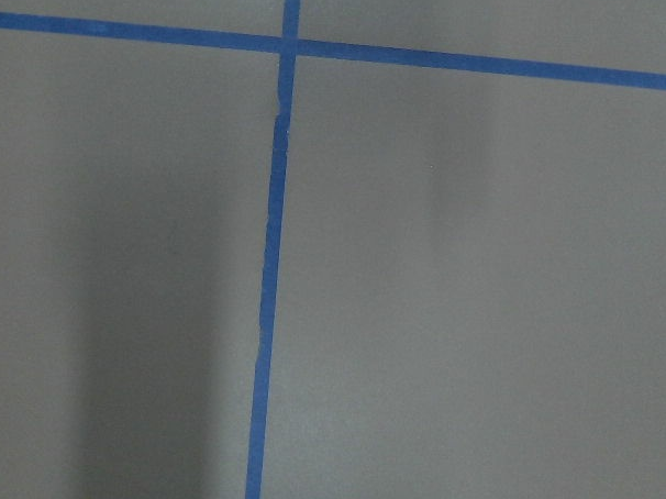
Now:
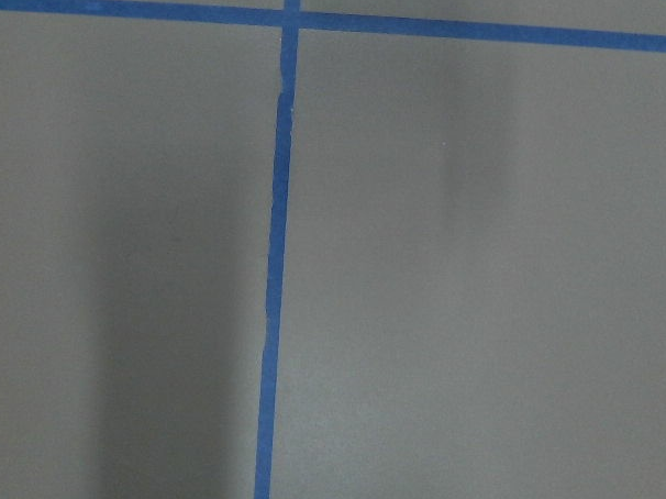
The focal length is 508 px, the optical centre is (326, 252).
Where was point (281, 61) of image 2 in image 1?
[279, 85]
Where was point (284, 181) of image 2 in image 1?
[279, 199]
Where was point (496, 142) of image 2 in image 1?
[479, 166]
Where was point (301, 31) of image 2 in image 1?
[298, 57]
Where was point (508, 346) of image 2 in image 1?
[489, 358]
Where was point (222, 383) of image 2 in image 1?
[215, 392]
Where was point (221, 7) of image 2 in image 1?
[222, 32]
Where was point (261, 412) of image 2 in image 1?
[252, 421]
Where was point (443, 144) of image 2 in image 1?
[430, 167]
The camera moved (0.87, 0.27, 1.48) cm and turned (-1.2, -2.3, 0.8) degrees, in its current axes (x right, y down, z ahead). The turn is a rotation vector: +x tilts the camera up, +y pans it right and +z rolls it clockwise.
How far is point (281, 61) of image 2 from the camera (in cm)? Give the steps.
Same point in image 1: (279, 85)
Lens distortion: small
Corrected for the turn = (279, 85) rotated by (1.2, 2.3, -0.8) degrees = (297, 74)
Shift in x = 297 - 281 = 16 px
Pixels from centre = 297 - 326 = -29 px
Depth = (focal length × move right - pixels from centre × move ahead) / shift = (508 × 0.87 - (-29) × 1.48) / 16 = (441.96 - (-42.92)) / 16 = 484.88 / 16 = 30.3 cm
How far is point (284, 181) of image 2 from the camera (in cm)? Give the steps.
Same point in image 1: (279, 199)
Lens distortion: small
Corrected for the turn = (279, 199) rotated by (1.2, 2.3, -0.8) degrees = (299, 189)
Shift in x = 299 - 284 = 15 px
Pixels from centre = 299 - 326 = -27 px
Depth = (focal length × move right - pixels from centre × move ahead) / shift = (508 × 0.87 - (-27) × 1.48) / 15 = (441.96 - (-39.96)) / 15 = 481.92 / 15 = 32.1 cm
